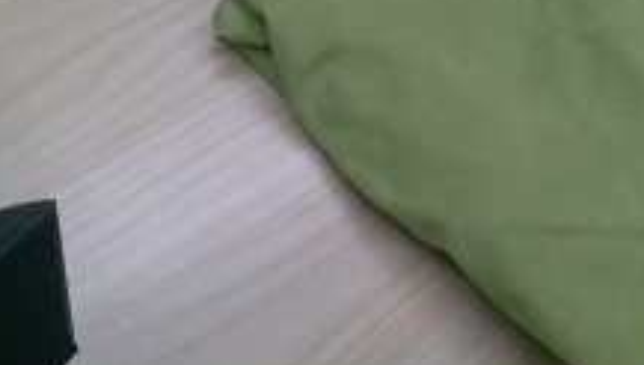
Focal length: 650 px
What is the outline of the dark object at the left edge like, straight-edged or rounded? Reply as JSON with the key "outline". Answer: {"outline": "straight-edged"}
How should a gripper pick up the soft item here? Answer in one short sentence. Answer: Pinch a fold or loose edge of the fabric and lift it gently.
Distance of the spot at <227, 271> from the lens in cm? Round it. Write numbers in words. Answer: Twenty centimetres
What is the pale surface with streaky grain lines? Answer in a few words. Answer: A light wood-grain surface
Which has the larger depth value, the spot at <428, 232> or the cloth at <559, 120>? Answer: The cloth at <559, 120>
